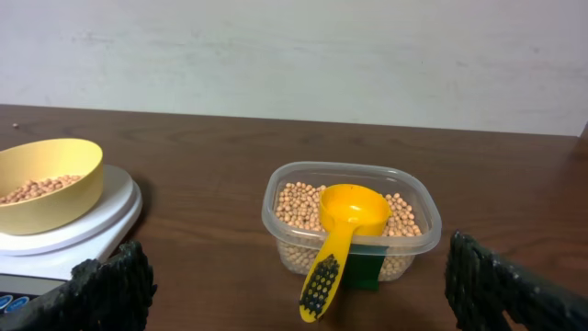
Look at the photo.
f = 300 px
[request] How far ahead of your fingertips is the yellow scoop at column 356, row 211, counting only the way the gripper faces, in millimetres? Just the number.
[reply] 168
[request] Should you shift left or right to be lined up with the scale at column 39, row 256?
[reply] left
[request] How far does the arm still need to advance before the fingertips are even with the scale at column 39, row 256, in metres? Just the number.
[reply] 0.137
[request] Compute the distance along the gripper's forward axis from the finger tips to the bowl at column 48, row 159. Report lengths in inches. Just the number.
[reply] 9.0
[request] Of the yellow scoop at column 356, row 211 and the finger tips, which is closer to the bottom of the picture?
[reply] the finger tips
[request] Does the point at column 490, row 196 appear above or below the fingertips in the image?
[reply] above
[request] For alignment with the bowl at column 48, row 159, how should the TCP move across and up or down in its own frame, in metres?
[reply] left 0.274 / down 0.062
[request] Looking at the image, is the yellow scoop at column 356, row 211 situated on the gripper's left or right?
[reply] right
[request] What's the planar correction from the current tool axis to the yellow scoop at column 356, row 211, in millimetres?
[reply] right 61 / down 88
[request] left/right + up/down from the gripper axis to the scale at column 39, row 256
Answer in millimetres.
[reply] left 231 / down 119
